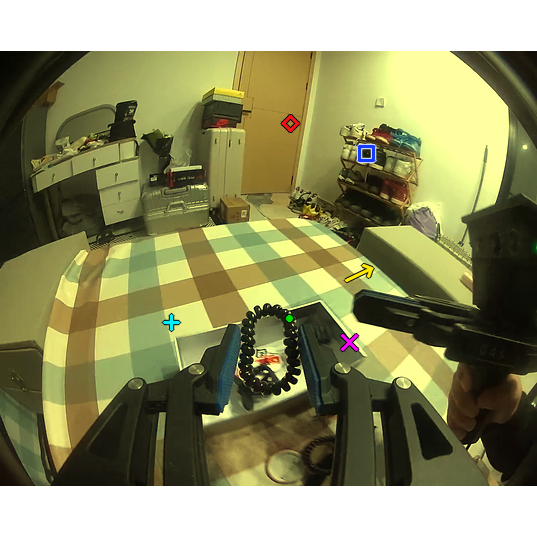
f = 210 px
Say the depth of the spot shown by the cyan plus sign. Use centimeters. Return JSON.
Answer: {"result_cm": 27.4}
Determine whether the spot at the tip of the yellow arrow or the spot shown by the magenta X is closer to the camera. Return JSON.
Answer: {"result": "spot shown by the magenta X"}
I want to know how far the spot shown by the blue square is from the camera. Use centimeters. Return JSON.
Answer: {"result_cm": 118.1}
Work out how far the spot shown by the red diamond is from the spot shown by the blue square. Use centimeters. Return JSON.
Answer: {"result_cm": 114.3}
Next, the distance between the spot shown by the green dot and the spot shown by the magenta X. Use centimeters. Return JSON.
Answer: {"result_cm": 12.4}
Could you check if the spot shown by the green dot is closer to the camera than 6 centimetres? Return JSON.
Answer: {"result": false}
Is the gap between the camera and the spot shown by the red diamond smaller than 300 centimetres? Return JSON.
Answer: {"result": true}
